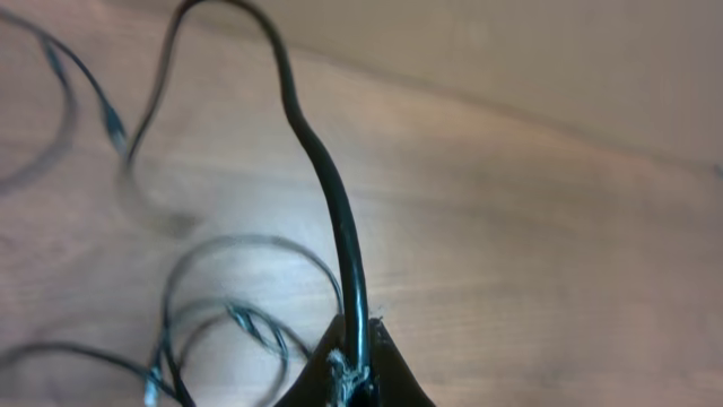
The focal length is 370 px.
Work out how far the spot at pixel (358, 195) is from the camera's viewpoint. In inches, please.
I'd say 17.1 inches.

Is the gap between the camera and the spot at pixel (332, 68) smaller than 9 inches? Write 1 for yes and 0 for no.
0

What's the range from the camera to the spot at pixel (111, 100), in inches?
The camera is 14.1 inches from the spot at pixel (111, 100).

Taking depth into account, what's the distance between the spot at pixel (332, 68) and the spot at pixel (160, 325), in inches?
Straight line: 13.4 inches.

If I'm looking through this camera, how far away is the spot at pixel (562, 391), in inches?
Somewhere near 18.9 inches.

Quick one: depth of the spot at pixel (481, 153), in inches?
About 20.5 inches.

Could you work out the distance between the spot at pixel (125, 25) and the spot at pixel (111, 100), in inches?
About 3.4 inches.

